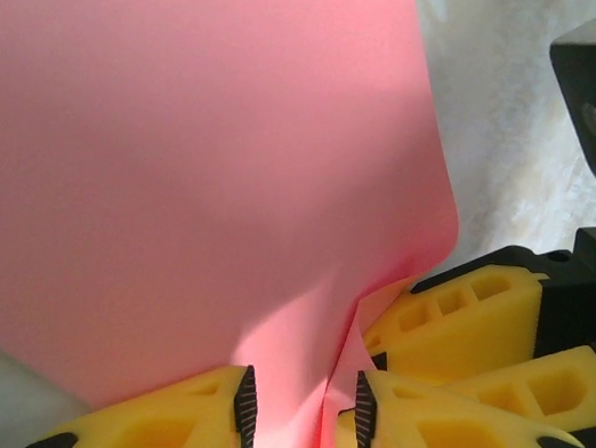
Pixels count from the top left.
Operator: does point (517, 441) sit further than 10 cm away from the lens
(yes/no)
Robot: No
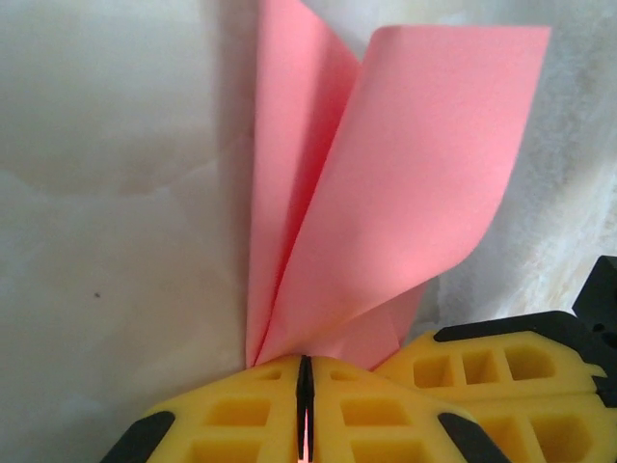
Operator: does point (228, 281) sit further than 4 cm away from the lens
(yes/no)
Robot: Yes
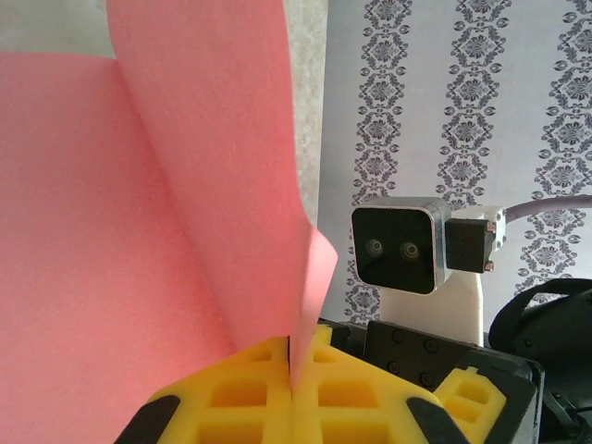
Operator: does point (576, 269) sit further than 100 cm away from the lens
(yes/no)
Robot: No
